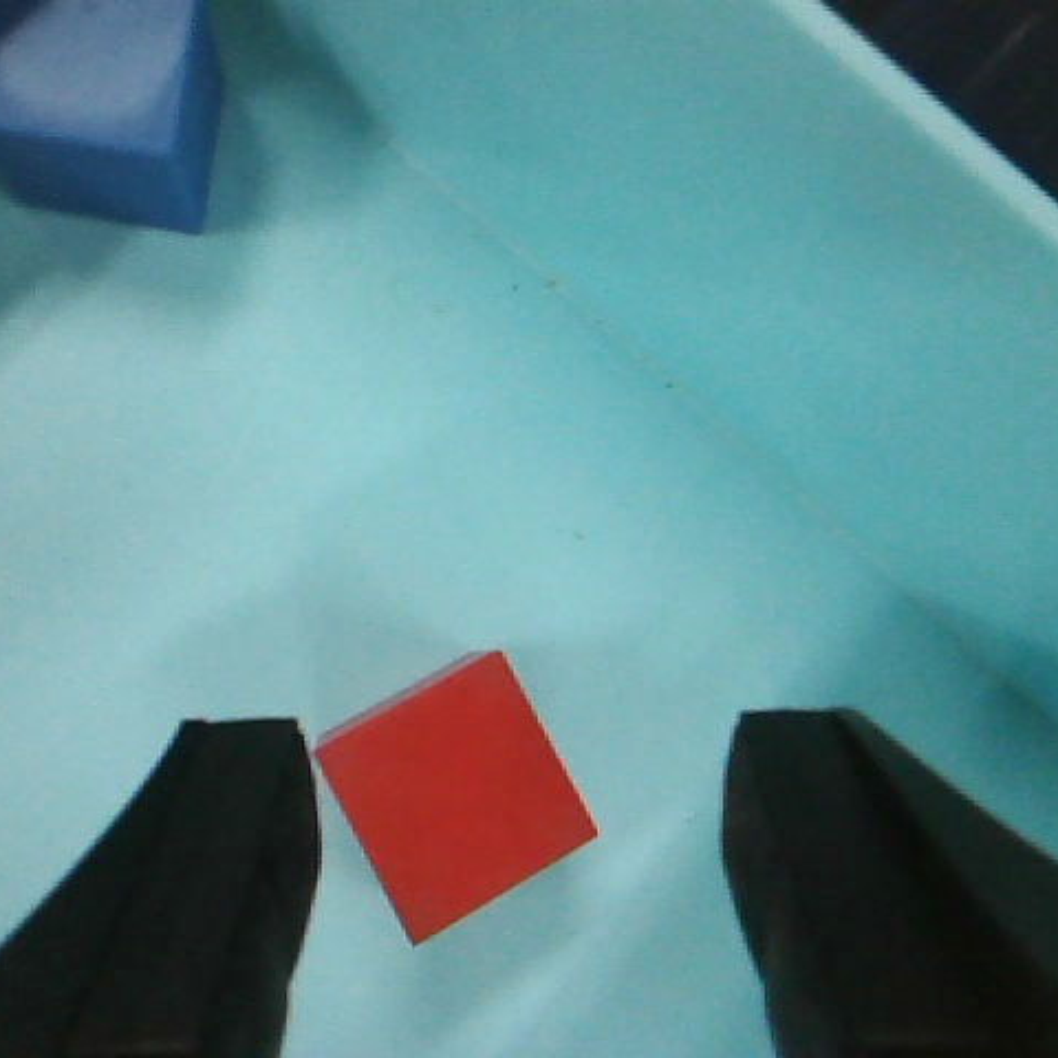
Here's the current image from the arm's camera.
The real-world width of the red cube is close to 0.035 meters.
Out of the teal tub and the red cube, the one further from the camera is the teal tub.
